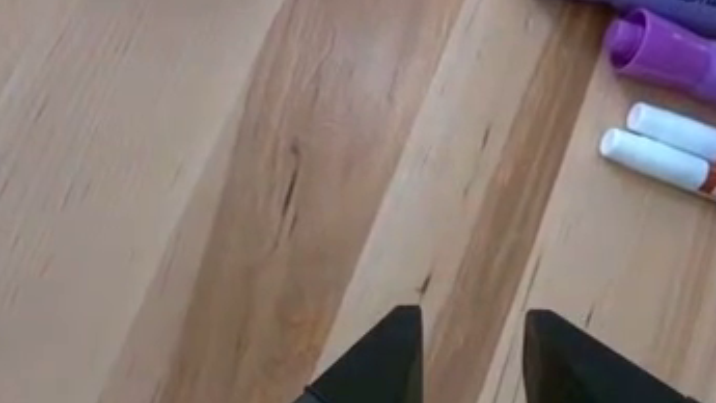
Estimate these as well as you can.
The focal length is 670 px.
The depth of the spot at pixel (409, 248) is one hundred seventy-six millimetres.
Seen from the camera, the spot at pixel (661, 140) lies at a depth of one hundred eighty-nine millimetres.
distance from the spot at pixel (661, 140) to the spot at pixel (366, 262) is roughly ninety-four millimetres
